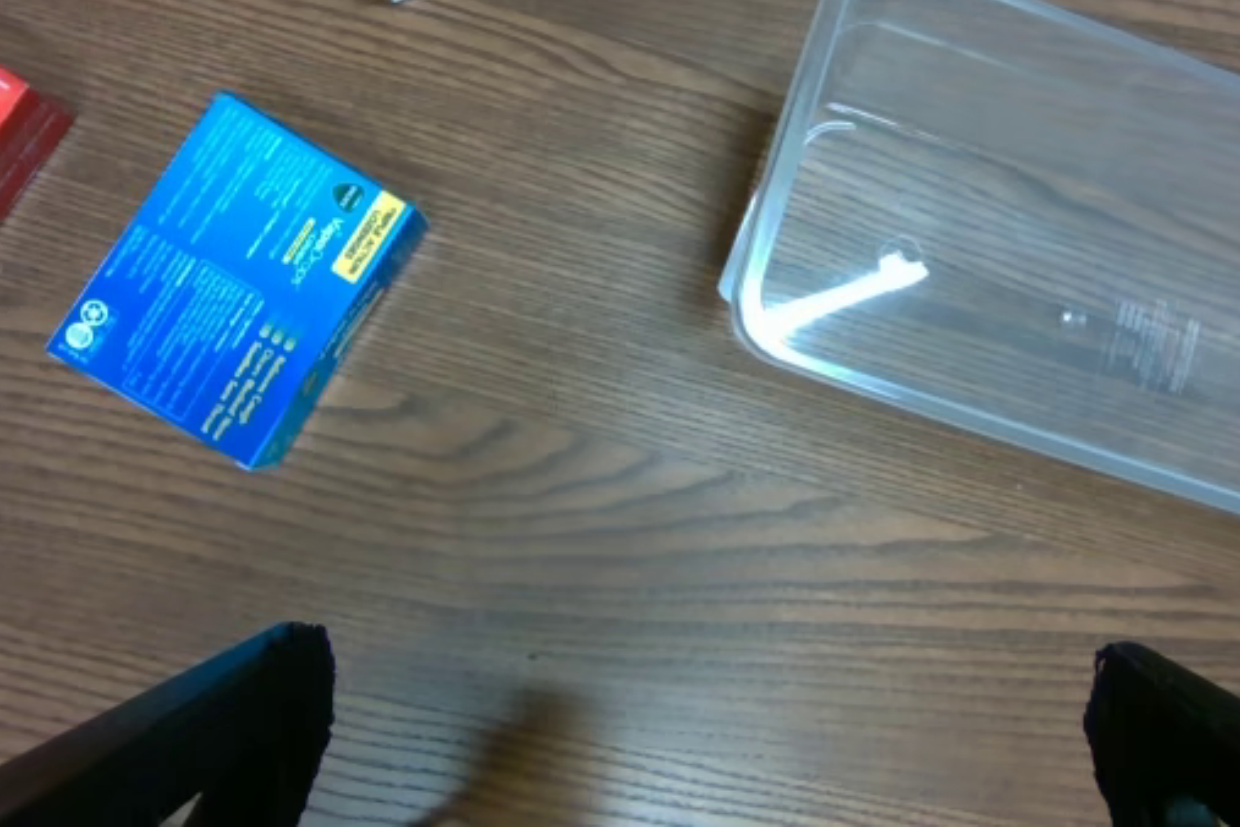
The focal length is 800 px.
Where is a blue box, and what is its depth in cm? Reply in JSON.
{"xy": [267, 243], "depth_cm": 28.2}
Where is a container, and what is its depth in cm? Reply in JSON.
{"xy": [1087, 250], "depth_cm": 35.1}
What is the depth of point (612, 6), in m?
0.327
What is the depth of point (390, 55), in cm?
31.5
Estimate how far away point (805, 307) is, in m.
0.335
